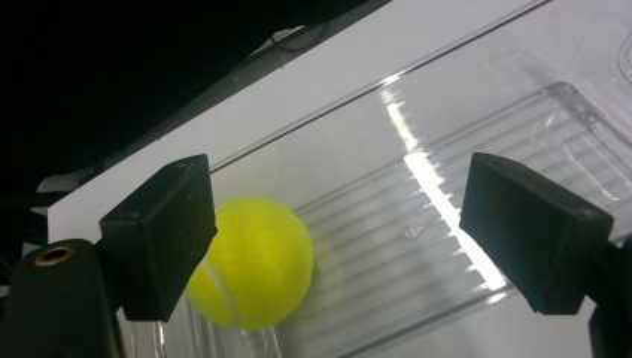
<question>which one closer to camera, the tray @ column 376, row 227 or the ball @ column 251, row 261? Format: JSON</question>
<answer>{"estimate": "ball"}</answer>
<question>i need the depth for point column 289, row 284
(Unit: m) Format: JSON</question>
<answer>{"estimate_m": 0.146}</answer>
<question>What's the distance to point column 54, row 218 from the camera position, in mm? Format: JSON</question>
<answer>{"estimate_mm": 292}</answer>
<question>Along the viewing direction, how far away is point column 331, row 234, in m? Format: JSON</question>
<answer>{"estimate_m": 0.202}</answer>
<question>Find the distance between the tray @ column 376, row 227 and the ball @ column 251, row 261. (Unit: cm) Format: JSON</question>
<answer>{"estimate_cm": 8.4}</answer>
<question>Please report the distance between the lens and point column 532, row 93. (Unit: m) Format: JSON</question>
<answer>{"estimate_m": 0.200}</answer>
